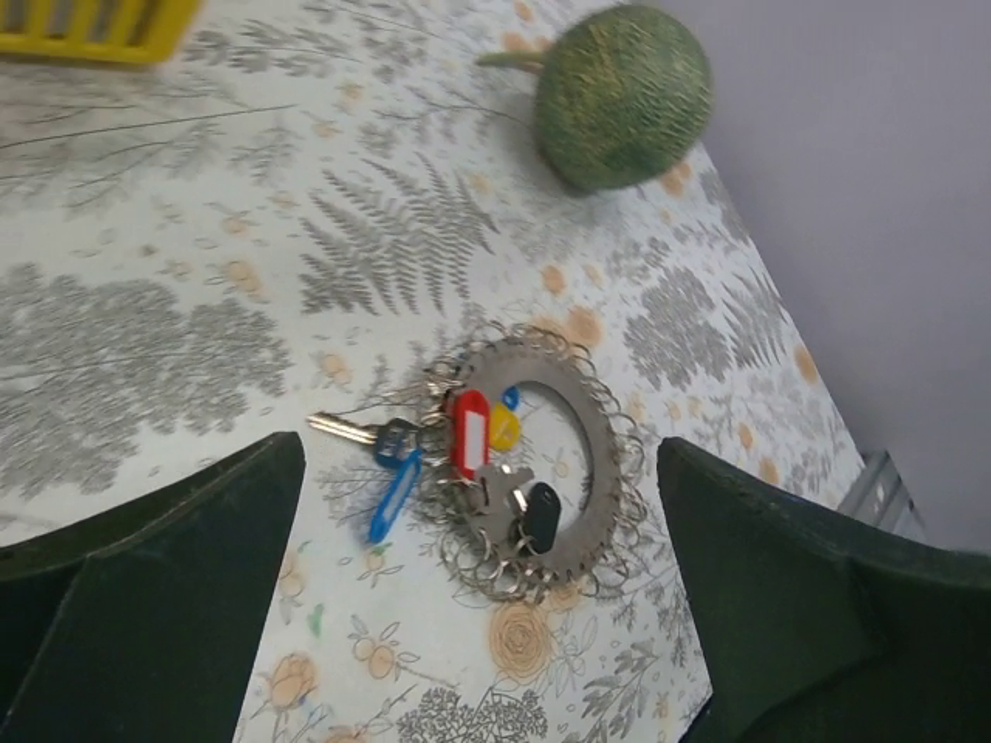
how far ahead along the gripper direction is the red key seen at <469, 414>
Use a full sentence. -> In the pointing direction, the distance still to close between the jaws and the red key seen at <469, 414> is 0.101 meters.
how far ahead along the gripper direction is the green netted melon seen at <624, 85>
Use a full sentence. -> In the pointing direction, the distance still to close between the jaws and the green netted melon seen at <624, 85> is 0.293 meters.
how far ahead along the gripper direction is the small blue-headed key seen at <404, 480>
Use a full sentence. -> In the pointing direction, the distance still to close between the jaws and the small blue-headed key seen at <404, 480> is 0.062 meters.
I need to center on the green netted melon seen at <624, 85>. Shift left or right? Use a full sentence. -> The green netted melon seen at <624, 85> lies to the gripper's right.
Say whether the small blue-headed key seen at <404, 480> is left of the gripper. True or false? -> True
